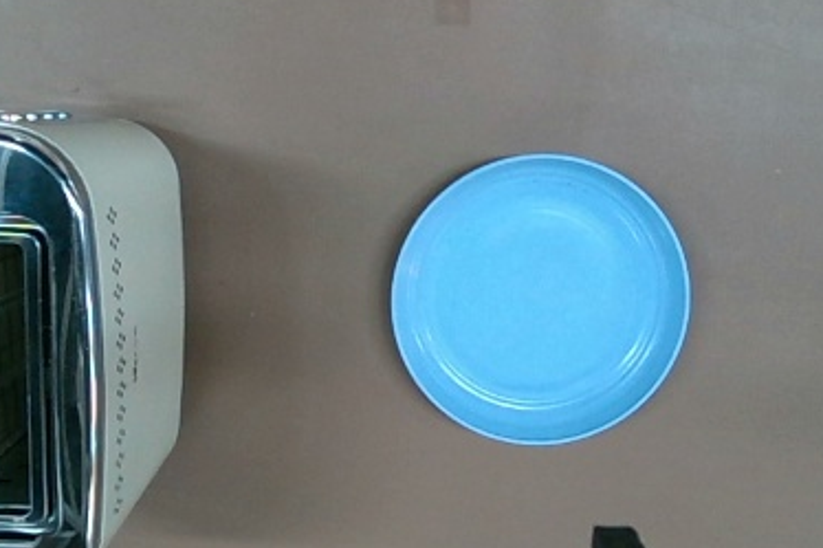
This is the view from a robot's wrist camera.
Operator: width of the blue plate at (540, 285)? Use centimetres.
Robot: I'd estimate 19.9cm.
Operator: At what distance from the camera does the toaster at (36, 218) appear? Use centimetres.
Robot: Approximately 39.8cm.
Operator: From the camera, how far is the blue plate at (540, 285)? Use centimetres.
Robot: The blue plate at (540, 285) sits about 58.4cm away.
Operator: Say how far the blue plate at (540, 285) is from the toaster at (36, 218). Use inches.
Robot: I get 12.9in.
